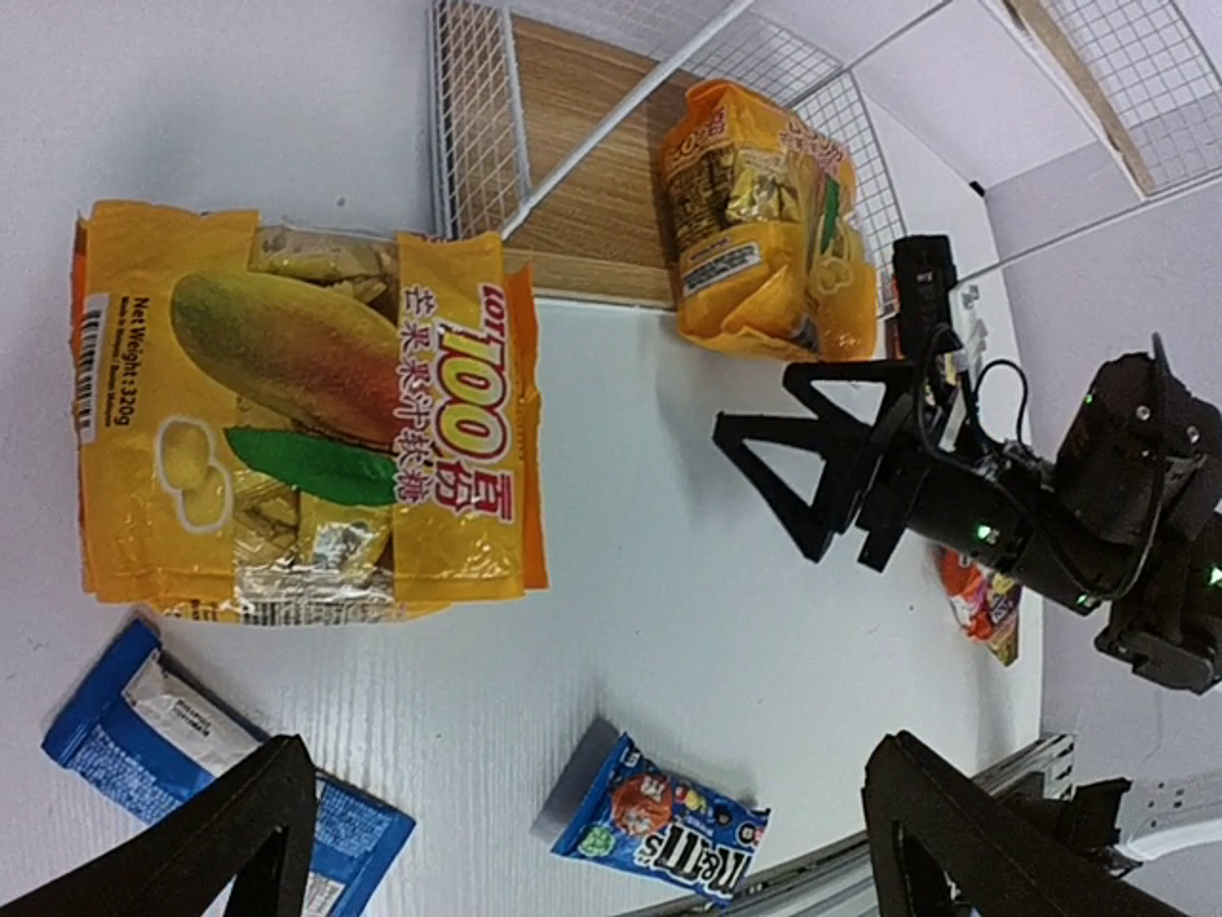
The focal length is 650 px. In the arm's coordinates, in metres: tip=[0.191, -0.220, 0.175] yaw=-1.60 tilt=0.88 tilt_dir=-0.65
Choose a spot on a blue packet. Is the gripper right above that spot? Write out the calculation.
Blue packet: pixel (642, 820)
Going straight down, the gripper lands at: (334, 666)
Offset right in the picture ~ 0.133 m
Offset up in the picture ~ -0.075 m
Picture right, in the arm's axes = (cos(yaw), sin(yaw)) = (cos(-1.60), sin(-1.60)) = (-0.029, -1.000)
Picture up, in the arm's axes = (-sin(yaw), cos(yaw)) = (1.000, -0.029)
Move = offset right * picture right + offset up * picture up = 0.133 * (-0.029, -1.000) + (-0.075) * (1.000, -0.029) = (-0.079, -0.131) m
New position = tip + move = (0.191, -0.220) + (-0.079, -0.131) = (0.112, -0.351) m
Distance to move = sqrt((-0.079)**2 + (-0.131)**2) = 0.153 m
Lined up (within 0.02 m)? 0.153 >= 0.02, so no
